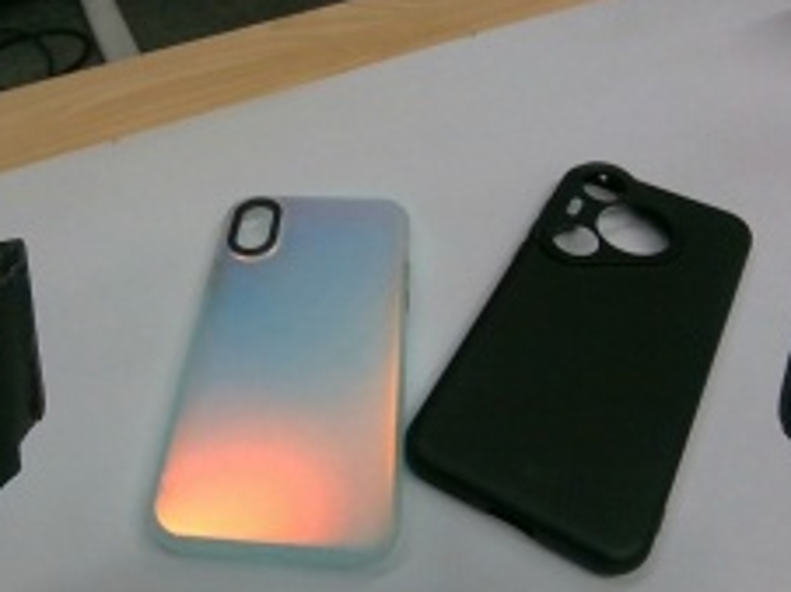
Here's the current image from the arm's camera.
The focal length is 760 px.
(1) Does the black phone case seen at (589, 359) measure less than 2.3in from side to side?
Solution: no
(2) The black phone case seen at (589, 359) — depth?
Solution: 256mm
